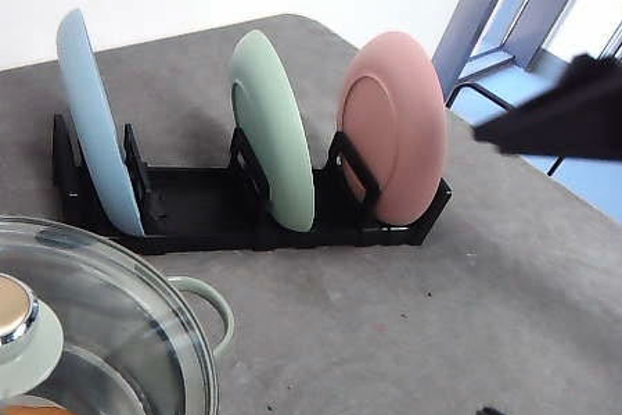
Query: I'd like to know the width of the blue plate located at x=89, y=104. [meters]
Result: 0.031 meters
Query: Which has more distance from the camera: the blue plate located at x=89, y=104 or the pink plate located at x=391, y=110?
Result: The pink plate
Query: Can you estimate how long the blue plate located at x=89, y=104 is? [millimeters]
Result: 175 millimeters
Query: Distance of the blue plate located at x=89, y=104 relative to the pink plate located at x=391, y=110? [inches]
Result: 11.5 inches
